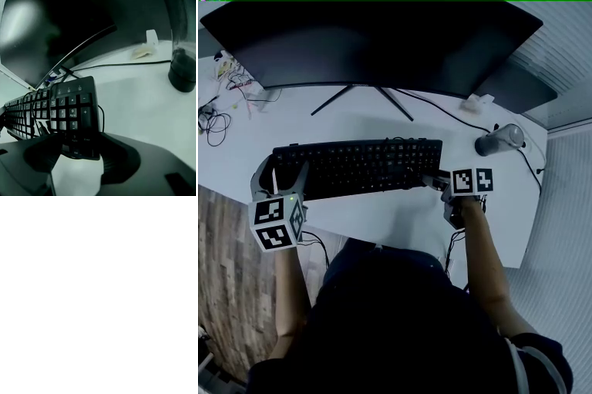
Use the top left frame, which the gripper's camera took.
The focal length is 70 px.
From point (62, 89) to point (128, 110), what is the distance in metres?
0.138

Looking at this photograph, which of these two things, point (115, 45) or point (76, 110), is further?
point (115, 45)

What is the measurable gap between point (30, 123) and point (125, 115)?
196 mm

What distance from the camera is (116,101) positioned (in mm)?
172

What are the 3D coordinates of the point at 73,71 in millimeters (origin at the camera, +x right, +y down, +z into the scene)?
(-131, -154, 352)

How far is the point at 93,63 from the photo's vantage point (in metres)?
0.298

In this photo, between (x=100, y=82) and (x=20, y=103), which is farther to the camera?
(x=100, y=82)

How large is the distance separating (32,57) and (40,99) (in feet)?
0.848

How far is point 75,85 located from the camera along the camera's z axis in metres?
0.091

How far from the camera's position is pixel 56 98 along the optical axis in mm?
88

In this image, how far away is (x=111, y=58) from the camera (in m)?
0.253

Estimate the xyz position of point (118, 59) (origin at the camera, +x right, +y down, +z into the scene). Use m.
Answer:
(0.078, -0.134, 0.230)

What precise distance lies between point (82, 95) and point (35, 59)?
0.981ft

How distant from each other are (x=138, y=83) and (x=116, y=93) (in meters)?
0.059

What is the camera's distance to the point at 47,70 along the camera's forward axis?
24.1cm

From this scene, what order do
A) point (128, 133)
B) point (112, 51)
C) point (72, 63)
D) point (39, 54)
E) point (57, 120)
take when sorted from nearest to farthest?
point (57, 120) → point (128, 133) → point (39, 54) → point (112, 51) → point (72, 63)

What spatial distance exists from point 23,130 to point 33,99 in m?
0.078

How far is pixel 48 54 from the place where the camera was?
6.98 inches

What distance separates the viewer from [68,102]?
0.087 m

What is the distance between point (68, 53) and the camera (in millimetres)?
183

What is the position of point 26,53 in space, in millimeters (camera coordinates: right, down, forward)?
(-277, -193, 151)

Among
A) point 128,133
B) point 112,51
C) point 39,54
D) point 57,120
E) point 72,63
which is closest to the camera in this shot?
point 57,120
